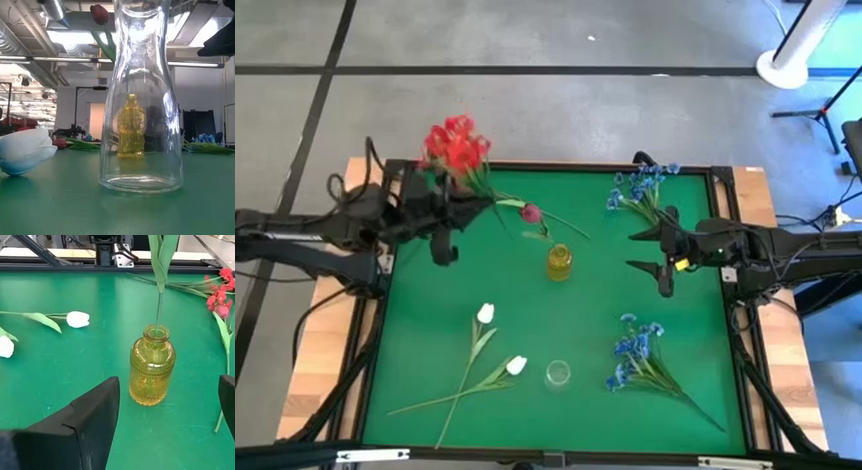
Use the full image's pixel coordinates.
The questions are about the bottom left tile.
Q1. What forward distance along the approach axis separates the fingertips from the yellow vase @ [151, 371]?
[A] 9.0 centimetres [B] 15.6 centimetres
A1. B

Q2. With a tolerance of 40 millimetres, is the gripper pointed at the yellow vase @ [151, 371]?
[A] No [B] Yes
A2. A

